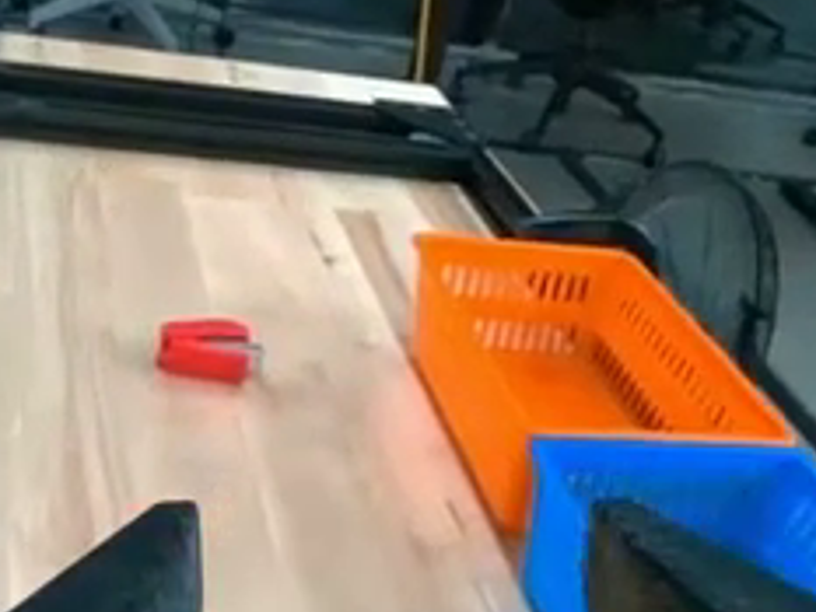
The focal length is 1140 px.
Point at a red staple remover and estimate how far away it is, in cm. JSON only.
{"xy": [204, 347], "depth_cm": 47.8}
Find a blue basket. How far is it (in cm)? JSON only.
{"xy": [751, 494], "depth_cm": 41.8}
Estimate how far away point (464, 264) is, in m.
0.523
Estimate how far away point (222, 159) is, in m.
0.684
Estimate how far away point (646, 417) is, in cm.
50.5
